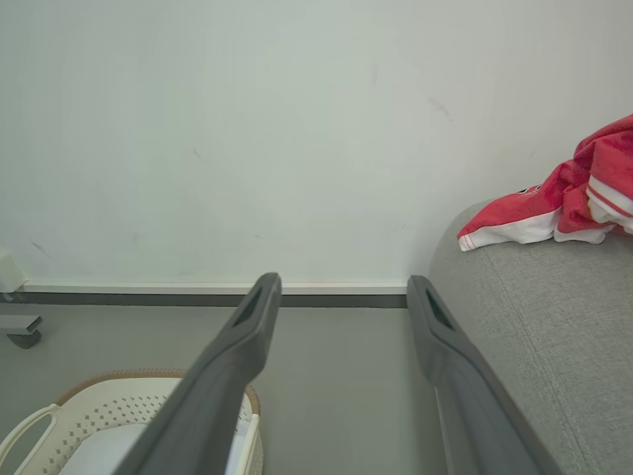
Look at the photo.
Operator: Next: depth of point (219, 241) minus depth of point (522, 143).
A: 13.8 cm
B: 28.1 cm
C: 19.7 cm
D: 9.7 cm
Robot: C
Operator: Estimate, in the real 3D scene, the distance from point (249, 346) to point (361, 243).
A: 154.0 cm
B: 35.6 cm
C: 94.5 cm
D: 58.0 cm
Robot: D
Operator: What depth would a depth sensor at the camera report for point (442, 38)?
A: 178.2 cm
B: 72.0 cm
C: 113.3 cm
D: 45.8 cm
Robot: D
